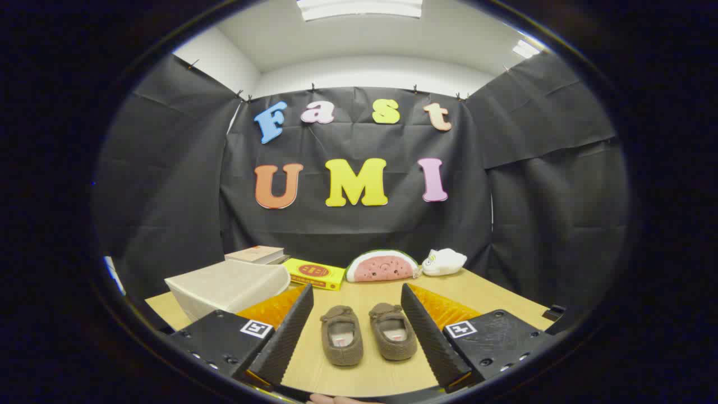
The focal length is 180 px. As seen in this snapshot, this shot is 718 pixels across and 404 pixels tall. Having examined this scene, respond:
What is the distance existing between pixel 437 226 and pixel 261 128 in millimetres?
1461

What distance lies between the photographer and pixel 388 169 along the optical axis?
3.463 ft

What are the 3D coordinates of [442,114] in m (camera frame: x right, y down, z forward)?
(0.589, -0.785, 1.110)

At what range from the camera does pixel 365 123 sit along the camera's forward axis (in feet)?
3.570

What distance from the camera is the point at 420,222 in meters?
1.023

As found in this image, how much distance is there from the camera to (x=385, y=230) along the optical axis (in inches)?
39.94

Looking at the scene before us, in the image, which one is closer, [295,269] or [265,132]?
[295,269]

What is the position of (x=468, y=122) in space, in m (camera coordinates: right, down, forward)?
(0.804, -0.736, 1.088)

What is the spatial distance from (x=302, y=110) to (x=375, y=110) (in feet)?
1.762

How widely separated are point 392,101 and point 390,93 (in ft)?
0.375

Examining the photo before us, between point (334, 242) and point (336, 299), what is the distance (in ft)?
1.660

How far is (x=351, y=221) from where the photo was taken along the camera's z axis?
1019mm

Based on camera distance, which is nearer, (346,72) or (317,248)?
(317,248)

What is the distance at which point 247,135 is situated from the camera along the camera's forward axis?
1.060m

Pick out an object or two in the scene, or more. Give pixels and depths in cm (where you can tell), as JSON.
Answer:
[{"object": "watermelon plush", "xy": [381, 266], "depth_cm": 67.7}, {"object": "book", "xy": [255, 254], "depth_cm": 65.8}, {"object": "yellow flat box", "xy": [314, 273], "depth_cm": 64.0}, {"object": "white plush", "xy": [443, 261], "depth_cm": 67.2}, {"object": "beige storage box", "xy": [227, 287]}]

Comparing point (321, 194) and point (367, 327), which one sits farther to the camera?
point (321, 194)

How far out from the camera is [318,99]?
110.8cm

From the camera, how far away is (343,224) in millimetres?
1014
